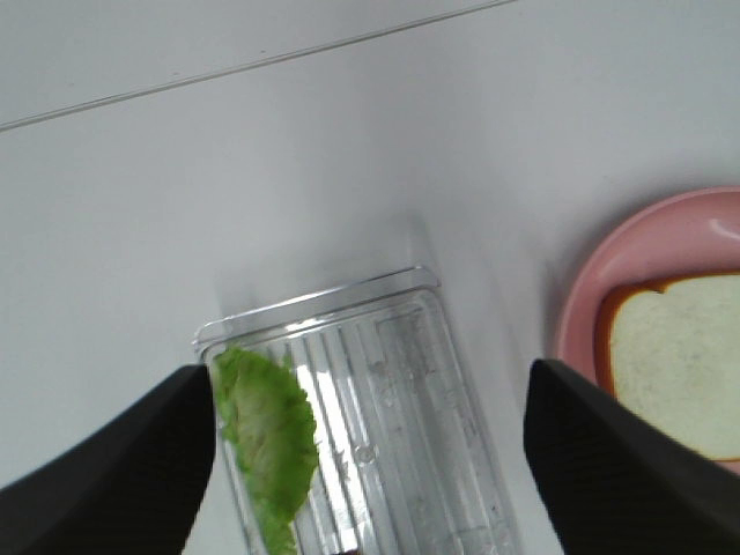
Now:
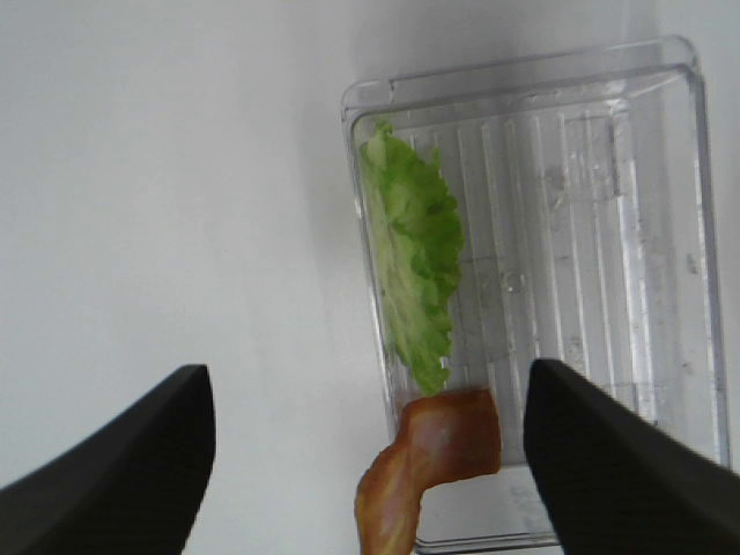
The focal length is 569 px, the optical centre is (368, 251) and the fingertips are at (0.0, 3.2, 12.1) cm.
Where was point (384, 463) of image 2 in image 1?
out of view
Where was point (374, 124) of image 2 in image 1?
[224, 347]
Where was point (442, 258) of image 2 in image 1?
[300, 442]
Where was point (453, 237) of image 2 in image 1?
[308, 424]
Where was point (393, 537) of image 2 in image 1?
out of view
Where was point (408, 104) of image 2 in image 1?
[246, 332]
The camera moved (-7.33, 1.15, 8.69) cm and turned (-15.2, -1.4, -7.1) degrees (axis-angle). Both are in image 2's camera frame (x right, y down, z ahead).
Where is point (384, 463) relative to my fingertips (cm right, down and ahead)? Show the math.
Match in image 1: out of view, so can't triangulate
Depth ≈ 21.2 cm
Right of the camera = (x - centre x) × depth / focal length = (384 - 368) × 21.2 / 569 = 0.6 cm
Down from the camera = (y - centre y) × depth / focal length = (463 - 251) × 21.2 / 569 = 7.9 cm
From the fingertips = (right, down, depth) - fingertips = (0.6, 7.9, 21.2) - (0.0, 3.2, 12.1) = (0.6, 4.7, 9.1) cm
Would the fingertips close on that exact spot? no
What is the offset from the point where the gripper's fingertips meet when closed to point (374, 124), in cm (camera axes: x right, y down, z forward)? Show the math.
Match in image 1: (224, 347)
Lens distortion: small
Corrected for the turn = (224, 347) rotated by (15.2, 1.4, 7.1) degrees = (238, 178)
Parallax in x = 238 - 374 = -136 px
Pixels from centre = 238 - 368 = -130 px
Depth = (focal length × move right - pixels from centre × move ahead) / parallax = (569 × (-7.33) - (-130) × 8.69) / (-136) = (-4170.77 - (-1129.7)) / (-136) = -3041.07 / (-136) = 22.4 cm
Right of the camera = (x - centre x) × depth / focal length = (374 - 368) × 22.4 / 569 = 0.2 cm
Down from the camera = (y - centre y) × depth / focal length = (124 - 251) × 22.4 / 569 = -5.0 cm
From the fingertips = (right, down, depth) - fingertips = (0.2, -5.0, 22.4) - (0.0, 3.2, 12.1) = (0.2, -8.2, 10.3) cm
Would the fingertips close on that exact spot? no
